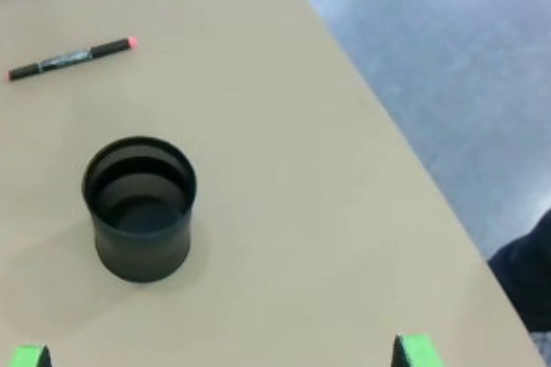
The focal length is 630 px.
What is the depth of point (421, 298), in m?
0.530
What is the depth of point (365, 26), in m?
1.978
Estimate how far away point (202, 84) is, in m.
0.625
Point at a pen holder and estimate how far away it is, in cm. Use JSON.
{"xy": [139, 180], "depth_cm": 50.9}
